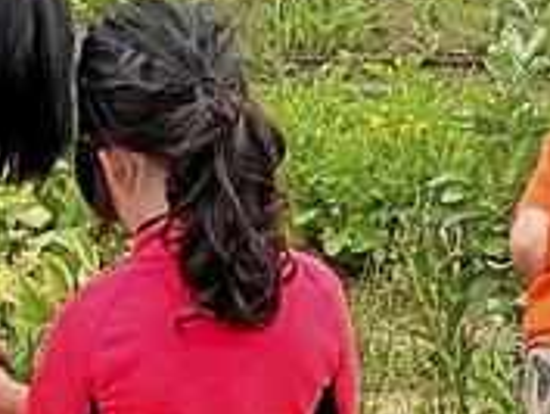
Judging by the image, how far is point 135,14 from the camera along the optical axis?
1.89 m

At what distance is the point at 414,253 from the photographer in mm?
3153

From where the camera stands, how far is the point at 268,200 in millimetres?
1918

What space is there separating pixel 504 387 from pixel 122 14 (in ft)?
4.26

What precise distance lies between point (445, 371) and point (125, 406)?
3.99ft

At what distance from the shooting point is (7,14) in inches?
66.3

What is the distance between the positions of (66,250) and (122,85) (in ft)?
3.45

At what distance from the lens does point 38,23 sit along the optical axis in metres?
1.71

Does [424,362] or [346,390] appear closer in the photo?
[346,390]

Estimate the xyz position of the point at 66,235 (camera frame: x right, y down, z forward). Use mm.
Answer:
(-302, 41, 2575)

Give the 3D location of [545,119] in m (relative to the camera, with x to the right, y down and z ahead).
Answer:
(0.46, -0.15, 3.02)

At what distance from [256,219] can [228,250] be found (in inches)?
2.1

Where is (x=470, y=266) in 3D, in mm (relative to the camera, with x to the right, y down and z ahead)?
(339, 102, 3067)

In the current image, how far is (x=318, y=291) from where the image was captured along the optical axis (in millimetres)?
2056

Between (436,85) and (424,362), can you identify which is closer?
(424,362)

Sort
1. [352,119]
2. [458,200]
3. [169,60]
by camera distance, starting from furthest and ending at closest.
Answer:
[352,119]
[458,200]
[169,60]

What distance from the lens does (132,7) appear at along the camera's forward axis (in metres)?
1.90

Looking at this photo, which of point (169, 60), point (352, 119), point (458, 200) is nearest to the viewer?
point (169, 60)

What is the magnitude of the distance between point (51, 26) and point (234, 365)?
45 centimetres

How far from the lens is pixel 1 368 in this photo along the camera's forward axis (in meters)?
2.24

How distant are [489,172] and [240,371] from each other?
122cm

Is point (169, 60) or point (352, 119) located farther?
point (352, 119)

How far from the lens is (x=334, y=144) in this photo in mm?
4562
